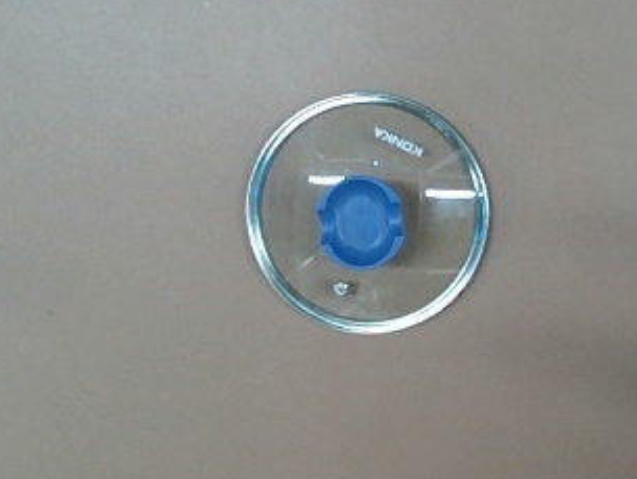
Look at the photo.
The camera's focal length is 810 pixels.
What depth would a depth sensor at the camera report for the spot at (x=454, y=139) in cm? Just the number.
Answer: 56.3
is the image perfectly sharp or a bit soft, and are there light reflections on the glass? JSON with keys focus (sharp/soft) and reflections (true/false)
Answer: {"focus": "soft", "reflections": true}
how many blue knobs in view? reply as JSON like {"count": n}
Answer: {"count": 1}
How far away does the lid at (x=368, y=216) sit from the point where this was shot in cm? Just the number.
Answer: 52.4
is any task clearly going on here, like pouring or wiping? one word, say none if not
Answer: None
